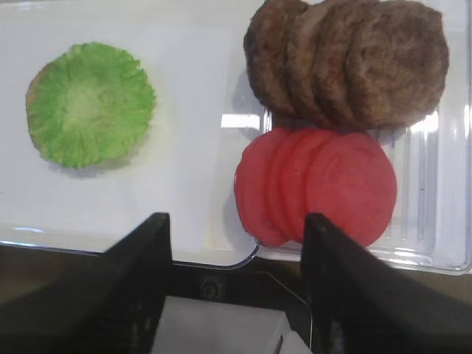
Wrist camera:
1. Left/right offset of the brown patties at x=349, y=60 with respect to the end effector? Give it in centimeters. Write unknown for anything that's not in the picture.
Roughly 7.1 cm to the right.
